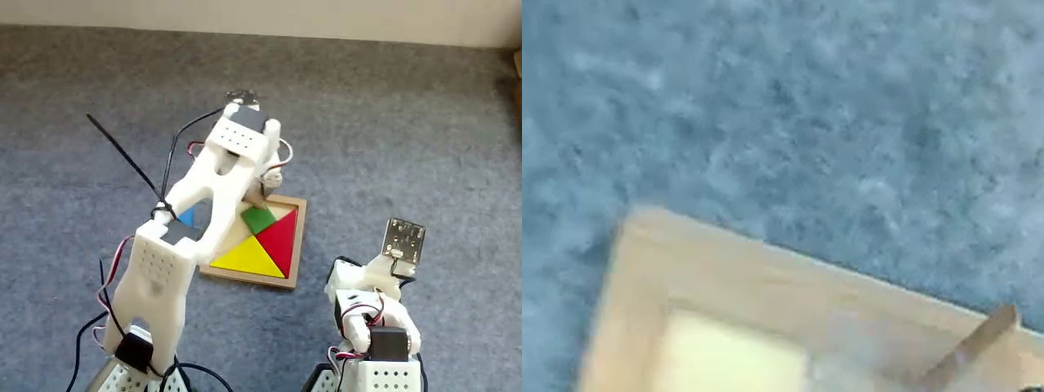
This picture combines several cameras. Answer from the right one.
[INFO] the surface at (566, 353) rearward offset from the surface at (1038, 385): 2.1 centimetres
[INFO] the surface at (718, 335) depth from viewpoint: 13.7 centimetres
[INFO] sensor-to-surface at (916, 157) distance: 12.6 centimetres
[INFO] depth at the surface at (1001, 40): 12.0 centimetres
